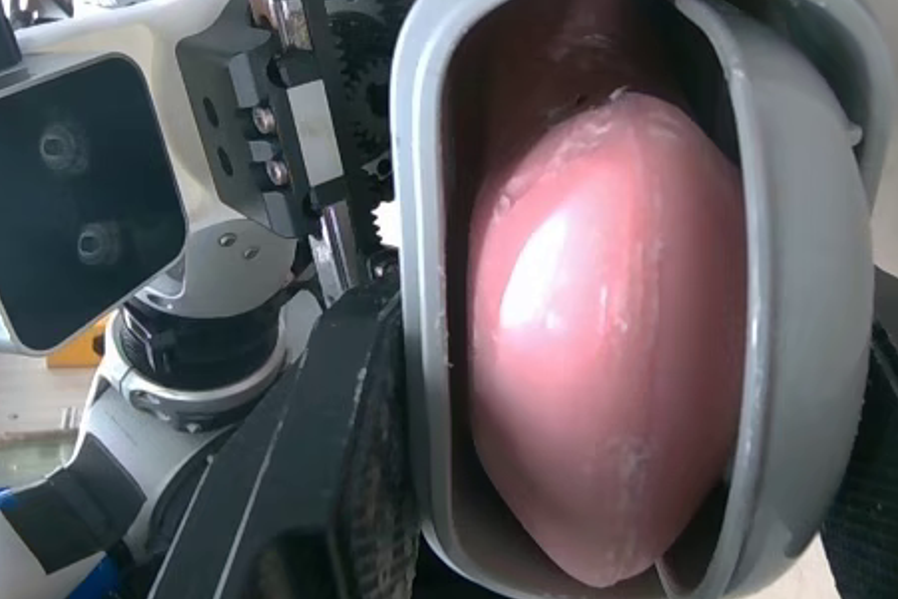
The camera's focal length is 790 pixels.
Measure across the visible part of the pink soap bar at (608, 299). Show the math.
Physical span ~ 4.1 cm
Opposite edges: (608, 102), (608, 584)
Span in pixels = 584 - 102 = 482 px
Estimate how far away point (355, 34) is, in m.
0.140
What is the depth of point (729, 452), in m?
0.065
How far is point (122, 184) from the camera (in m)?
0.130
